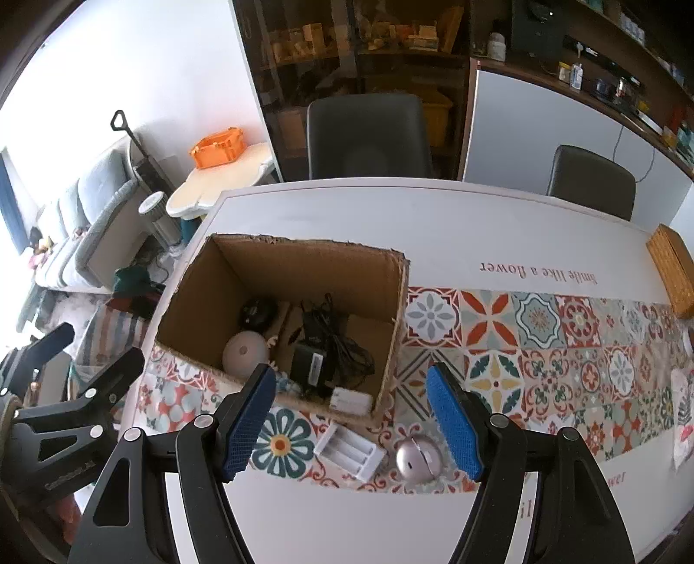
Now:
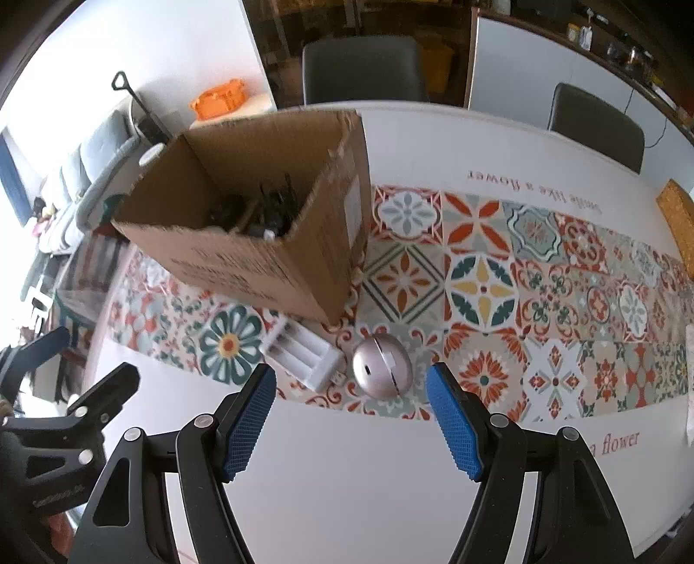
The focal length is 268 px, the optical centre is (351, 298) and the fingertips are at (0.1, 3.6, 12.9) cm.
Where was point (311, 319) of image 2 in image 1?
[355, 423]
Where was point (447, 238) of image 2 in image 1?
[466, 340]
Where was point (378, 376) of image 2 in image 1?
[418, 469]
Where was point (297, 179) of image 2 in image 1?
[340, 301]
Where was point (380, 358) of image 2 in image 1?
[419, 455]
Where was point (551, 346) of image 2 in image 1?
[549, 422]
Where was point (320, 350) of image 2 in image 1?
[367, 450]
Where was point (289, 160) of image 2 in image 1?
[331, 283]
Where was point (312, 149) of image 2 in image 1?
[358, 281]
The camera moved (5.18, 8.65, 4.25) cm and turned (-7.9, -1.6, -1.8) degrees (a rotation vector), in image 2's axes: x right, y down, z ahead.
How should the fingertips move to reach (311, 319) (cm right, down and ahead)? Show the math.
Same point in image 1: (355, 423)
Lens distortion: too large to triangulate
Depth ≈ 26.6 cm
Right of the camera = (x − centre x) × depth / focal length = (311 − 351) × 26.6 / 268 = -4.0 cm
Down from the camera = (y − centre y) × depth / focal length = (319 − 298) × 26.6 / 268 = 2.1 cm
From the fingertips = (right, down, depth) − fingertips = (-4.0, 2.1, 26.6) − (0.1, 3.6, 12.9) = (-4.1, -1.5, 13.7) cm
Between the fingers? no
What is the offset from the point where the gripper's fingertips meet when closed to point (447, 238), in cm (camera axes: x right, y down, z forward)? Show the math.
Same point in image 1: (466, 340)
Lens distortion: too large to triangulate
Depth ≈ 30.0 cm
Right of the camera ≈ 11.5 cm
Down from the camera ≈ -7.2 cm
From the fingertips = (right, down, depth) − fingertips = (11.5, -7.2, 30.0) − (0.1, 3.6, 12.9) = (11.4, -10.8, 17.1) cm
Between the fingers? no
